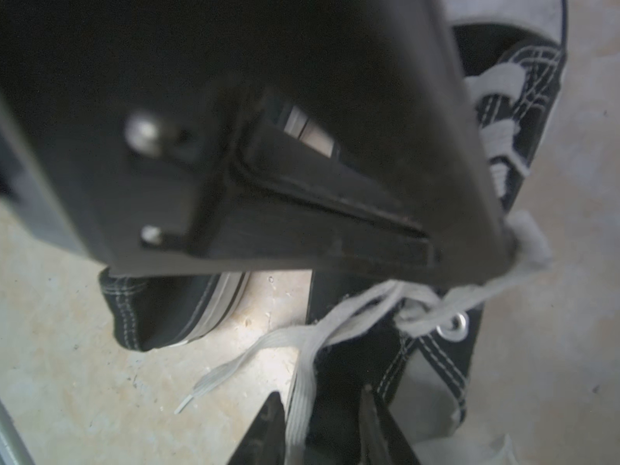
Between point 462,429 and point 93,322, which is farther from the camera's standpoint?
point 93,322

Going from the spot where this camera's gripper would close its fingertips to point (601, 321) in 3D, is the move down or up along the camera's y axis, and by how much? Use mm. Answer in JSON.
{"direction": "up", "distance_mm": 18}

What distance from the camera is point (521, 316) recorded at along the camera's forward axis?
0.11 m

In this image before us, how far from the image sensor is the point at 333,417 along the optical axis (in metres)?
0.10

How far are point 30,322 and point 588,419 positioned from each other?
33.7cm

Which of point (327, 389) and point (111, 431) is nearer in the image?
point (327, 389)

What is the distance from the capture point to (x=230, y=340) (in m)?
0.15

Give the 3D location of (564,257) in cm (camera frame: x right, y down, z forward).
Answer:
(11.6, 1.1, 11.2)

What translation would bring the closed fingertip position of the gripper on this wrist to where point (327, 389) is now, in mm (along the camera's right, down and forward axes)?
(1, 3, 6)

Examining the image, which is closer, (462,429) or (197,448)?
(462,429)

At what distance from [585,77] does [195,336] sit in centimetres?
22.2

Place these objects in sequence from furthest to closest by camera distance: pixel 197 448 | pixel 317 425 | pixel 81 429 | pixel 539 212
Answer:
pixel 81 429 > pixel 197 448 > pixel 539 212 > pixel 317 425

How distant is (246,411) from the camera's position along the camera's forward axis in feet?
0.48

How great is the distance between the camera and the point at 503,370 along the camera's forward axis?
0.11 m

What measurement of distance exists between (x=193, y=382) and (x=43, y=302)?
0.437 feet

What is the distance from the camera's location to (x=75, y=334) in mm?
185

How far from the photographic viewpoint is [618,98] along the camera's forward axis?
4.46 inches

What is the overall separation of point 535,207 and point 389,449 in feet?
0.40

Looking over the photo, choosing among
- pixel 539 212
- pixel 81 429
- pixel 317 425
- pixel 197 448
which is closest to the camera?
pixel 317 425

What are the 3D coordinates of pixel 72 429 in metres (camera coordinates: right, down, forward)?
(-0.158, 0.123, 0.178)

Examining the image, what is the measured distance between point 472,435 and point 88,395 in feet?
0.76

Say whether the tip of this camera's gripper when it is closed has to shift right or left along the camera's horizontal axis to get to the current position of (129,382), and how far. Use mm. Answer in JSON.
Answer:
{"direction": "left", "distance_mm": 121}

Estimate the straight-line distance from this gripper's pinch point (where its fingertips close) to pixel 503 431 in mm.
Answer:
90

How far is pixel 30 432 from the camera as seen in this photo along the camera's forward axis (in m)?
0.19

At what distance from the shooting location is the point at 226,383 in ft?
0.50

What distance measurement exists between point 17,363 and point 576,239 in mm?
354

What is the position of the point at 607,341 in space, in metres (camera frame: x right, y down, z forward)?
(0.130, 0.044, 0.104)
